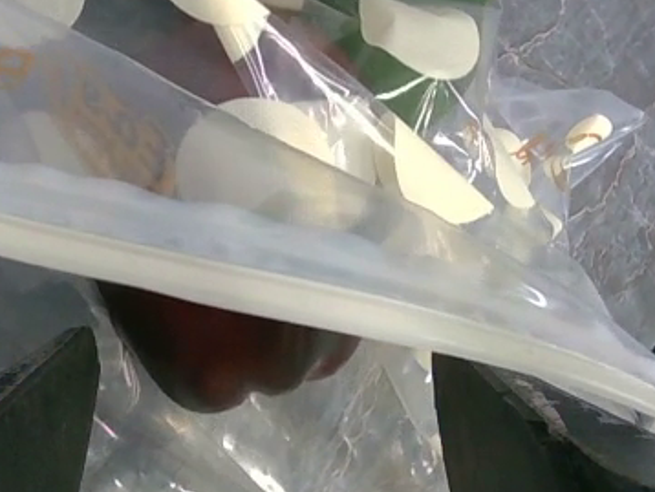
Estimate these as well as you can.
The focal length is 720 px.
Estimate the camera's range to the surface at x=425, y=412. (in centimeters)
23.7
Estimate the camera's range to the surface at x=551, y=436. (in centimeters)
9.1
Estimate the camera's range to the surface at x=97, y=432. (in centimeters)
17.6
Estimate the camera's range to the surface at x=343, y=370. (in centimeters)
22.1
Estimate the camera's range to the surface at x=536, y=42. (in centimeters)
30.7
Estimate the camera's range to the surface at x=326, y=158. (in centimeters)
12.6
